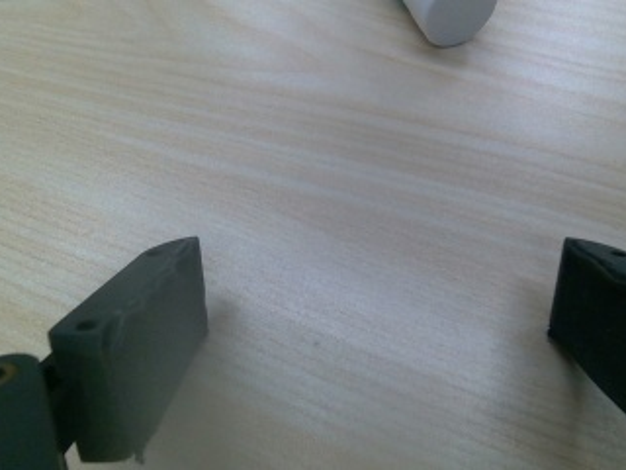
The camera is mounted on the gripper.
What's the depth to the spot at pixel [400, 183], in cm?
Approximately 12.3 cm.
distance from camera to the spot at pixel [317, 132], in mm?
Approximately 133 mm.
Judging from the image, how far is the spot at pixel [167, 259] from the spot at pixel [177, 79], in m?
Approximately 0.090 m.
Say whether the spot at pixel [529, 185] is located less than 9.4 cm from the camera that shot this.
No.
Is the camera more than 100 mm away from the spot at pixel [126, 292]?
No.
